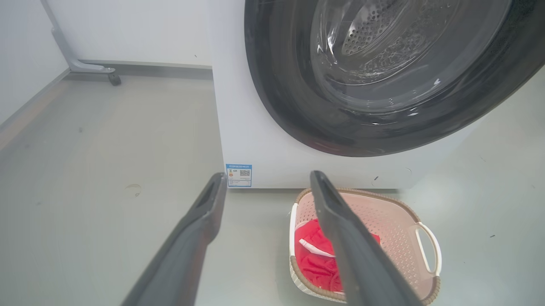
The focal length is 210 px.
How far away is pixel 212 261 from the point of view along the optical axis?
0.522m

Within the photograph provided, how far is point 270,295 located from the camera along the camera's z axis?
485mm

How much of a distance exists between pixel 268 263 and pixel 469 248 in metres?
0.609

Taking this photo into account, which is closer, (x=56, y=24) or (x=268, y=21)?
(x=268, y=21)

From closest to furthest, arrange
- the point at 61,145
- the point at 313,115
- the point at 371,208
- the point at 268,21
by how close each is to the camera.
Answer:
the point at 268,21 < the point at 313,115 < the point at 371,208 < the point at 61,145

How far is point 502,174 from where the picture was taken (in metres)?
0.810

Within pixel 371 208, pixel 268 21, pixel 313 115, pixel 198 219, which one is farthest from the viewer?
pixel 371 208

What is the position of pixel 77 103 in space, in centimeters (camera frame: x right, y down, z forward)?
(-86.3, -26.3, 88.2)

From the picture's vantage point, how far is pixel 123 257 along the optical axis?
51.3 cm

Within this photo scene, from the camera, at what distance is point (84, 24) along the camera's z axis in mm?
822

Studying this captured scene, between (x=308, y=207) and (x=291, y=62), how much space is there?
35.9cm

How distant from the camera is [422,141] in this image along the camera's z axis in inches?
16.93

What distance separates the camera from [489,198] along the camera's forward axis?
72.4 centimetres

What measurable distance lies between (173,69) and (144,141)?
47.3 cm

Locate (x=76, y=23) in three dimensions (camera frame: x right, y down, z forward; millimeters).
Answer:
(-824, -589, 812)

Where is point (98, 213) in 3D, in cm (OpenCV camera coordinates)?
(-50.0, 14.6, 57.9)

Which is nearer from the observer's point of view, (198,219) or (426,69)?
(198,219)

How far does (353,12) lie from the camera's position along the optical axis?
31.5 centimetres

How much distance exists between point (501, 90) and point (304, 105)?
33.8 centimetres

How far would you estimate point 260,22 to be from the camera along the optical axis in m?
0.276

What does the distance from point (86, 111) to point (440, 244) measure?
1.396 meters

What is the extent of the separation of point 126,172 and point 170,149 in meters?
0.157

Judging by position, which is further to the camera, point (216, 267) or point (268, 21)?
point (216, 267)
